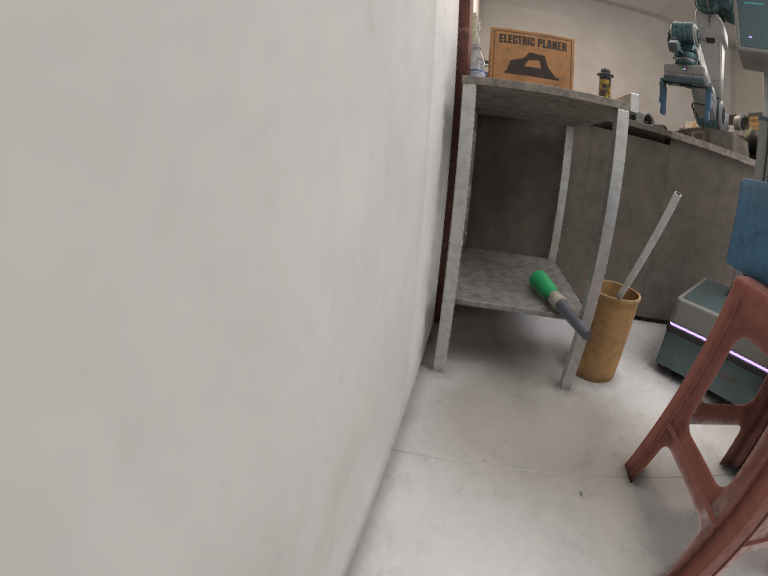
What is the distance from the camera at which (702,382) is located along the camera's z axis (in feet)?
1.495

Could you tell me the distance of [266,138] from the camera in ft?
0.469

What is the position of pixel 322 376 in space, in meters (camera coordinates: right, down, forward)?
(-0.043, 0.062, 0.255)

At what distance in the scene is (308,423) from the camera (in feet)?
0.783

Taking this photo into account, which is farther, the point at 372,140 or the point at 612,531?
the point at 612,531

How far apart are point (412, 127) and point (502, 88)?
1.367 feet

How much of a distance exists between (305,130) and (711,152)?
1674 millimetres

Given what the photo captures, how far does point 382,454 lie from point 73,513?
580mm

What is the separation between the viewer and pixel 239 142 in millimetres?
126

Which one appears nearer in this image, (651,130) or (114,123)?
(114,123)

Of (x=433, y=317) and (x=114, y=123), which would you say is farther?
(x=433, y=317)

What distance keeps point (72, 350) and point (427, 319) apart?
38.67 inches

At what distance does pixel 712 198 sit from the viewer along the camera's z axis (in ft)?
3.550

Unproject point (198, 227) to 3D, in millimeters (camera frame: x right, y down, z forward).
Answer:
(-62, -20, 113)

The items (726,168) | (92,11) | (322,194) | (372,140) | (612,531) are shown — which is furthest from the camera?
(726,168)

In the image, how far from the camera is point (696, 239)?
1.159 metres

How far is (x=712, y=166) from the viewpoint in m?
1.040

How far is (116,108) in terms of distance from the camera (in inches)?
2.75

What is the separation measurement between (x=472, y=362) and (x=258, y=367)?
93.1 cm

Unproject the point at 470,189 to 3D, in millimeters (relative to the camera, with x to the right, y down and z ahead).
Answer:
(313, -357, 1294)

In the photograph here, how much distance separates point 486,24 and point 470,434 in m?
4.206

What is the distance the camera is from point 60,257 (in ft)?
0.207

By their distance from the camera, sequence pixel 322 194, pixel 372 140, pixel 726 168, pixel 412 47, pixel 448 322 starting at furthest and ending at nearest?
pixel 726 168 > pixel 448 322 > pixel 412 47 > pixel 372 140 > pixel 322 194
